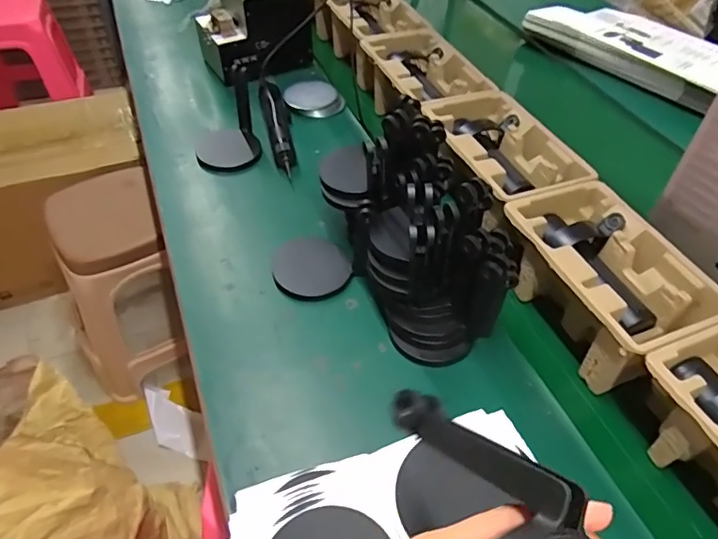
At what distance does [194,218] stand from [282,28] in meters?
0.430

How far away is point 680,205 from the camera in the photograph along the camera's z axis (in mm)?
654

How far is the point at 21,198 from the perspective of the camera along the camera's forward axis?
50.27 inches

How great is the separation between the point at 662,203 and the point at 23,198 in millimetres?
1366

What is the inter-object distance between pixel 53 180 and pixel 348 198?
100.5cm

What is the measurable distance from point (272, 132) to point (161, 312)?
86.2cm

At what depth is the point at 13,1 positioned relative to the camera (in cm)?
185.1

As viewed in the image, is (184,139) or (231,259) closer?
(231,259)

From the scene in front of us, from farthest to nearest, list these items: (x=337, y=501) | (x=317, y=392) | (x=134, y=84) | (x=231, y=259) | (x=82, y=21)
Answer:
(x=82, y=21) → (x=134, y=84) → (x=231, y=259) → (x=317, y=392) → (x=337, y=501)

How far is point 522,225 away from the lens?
59.0cm

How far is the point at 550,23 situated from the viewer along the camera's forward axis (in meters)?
1.097

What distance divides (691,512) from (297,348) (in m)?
0.427

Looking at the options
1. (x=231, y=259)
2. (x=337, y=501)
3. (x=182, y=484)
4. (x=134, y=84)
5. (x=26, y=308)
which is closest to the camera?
(x=337, y=501)

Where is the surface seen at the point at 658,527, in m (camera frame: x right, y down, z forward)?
(0.297, 0.256, 0.510)

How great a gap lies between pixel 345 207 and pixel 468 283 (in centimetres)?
19.8

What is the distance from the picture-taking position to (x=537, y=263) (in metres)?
0.603

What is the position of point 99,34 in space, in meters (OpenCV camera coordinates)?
(-1.125, -1.021, 2.251)

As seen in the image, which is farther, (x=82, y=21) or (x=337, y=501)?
(x=82, y=21)

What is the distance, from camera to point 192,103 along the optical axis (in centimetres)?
91.9

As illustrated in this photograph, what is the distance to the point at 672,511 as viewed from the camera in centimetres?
50.2

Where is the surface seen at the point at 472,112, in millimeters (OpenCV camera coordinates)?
(171, -235, 775)

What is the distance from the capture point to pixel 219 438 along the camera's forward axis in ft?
1.677

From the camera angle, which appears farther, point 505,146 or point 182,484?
point 182,484
